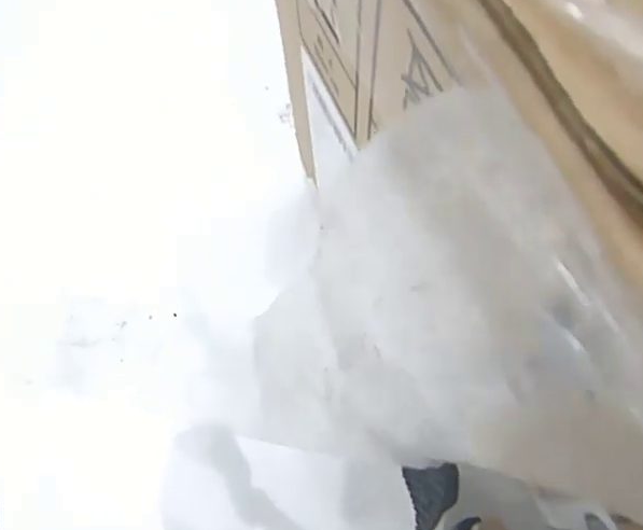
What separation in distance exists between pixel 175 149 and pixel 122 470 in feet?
0.500

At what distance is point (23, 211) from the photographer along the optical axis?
243mm

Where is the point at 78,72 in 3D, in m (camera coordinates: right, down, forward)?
(-0.128, -0.104, 0.271)

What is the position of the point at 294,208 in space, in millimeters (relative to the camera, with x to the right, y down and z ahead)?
(-12, -24, 237)

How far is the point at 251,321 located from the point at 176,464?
0.225ft

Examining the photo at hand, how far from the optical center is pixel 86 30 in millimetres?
281

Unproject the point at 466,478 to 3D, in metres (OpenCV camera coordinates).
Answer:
(0.028, 0.041, 0.102)

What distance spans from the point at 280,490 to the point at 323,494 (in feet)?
0.055

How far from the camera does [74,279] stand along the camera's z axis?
229 mm

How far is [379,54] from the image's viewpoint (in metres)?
0.096

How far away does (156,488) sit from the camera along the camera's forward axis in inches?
7.65

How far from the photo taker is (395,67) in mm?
91

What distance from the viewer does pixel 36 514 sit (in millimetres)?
190

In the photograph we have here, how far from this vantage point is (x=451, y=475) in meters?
0.104

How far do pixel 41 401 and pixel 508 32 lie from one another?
0.723 ft

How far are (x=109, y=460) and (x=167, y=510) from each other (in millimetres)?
34

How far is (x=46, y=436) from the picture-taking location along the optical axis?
202mm

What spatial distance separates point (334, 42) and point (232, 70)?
0.531 ft
